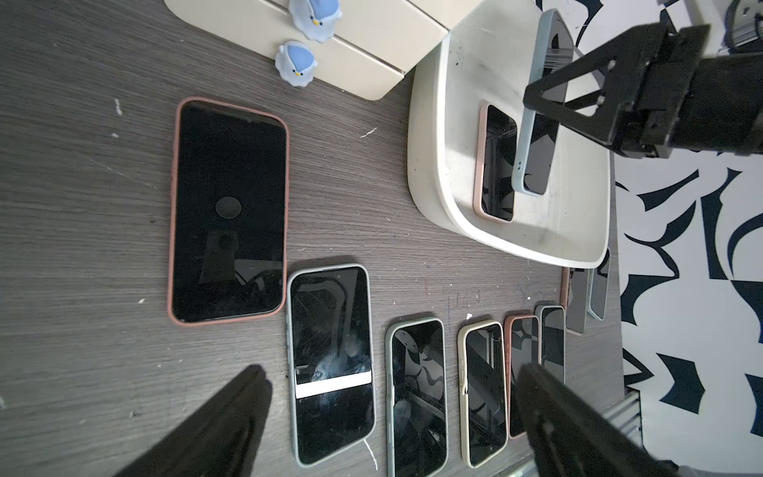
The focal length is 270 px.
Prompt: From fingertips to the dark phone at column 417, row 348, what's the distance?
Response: 0.202 meters

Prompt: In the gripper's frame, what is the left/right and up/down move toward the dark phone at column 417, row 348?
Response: 0.032 meters to the right, then 0.145 meters down

